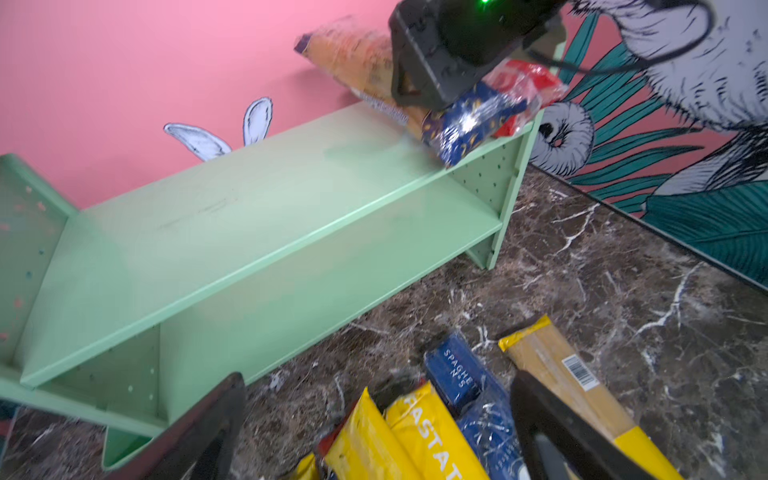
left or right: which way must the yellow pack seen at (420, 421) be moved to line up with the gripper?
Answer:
left
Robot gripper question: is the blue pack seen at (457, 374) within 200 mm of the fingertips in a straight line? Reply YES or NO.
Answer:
NO
